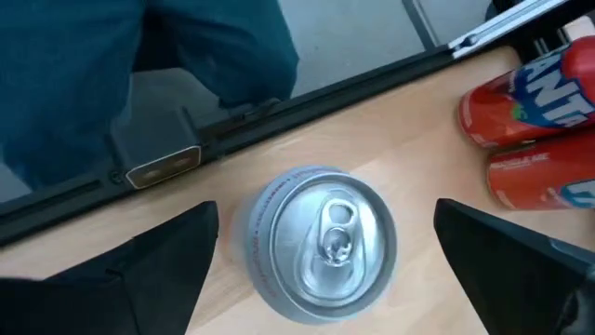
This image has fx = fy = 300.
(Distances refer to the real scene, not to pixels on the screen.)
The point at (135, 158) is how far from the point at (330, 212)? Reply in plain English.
11 centimeters
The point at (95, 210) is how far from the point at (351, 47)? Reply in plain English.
145 centimeters
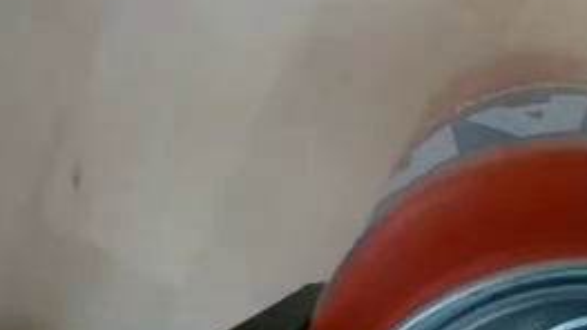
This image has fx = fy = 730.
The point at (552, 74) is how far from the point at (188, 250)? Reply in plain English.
12 centimeters
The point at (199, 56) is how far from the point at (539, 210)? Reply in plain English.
14 centimeters
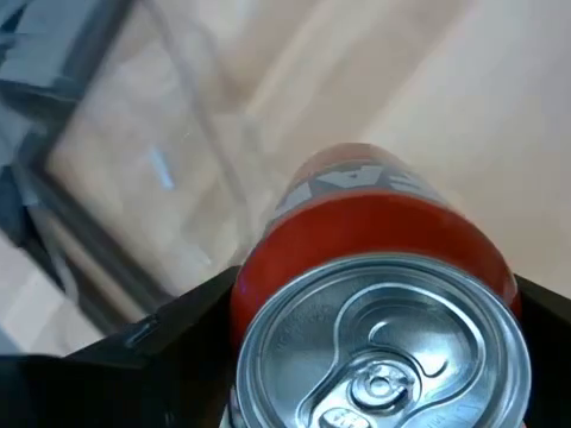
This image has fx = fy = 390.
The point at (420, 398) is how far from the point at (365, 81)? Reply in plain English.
27 centimeters
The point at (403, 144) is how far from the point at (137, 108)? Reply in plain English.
25 centimeters
